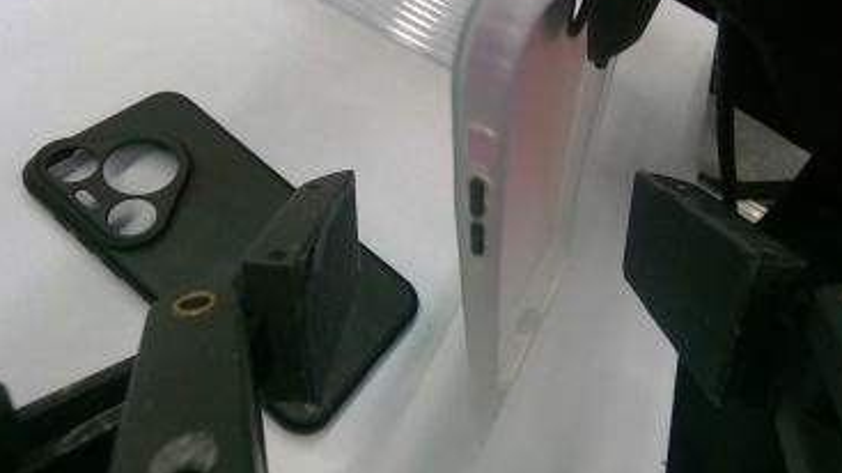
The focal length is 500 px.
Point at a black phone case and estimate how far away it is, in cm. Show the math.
Location: (225, 196)
Opposite edges: (101, 258), (214, 123)
Apparent span = sqrt((214 - 101)^2 + (258 - 123)^2) = 176 px
Real span: about 7.8 cm
Distance from the camera = focal length * real span / apparent span = 500 * 7.8 / 176 = 22.2 cm
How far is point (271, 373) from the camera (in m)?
0.077
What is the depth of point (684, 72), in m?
0.404
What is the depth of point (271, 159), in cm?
24.9
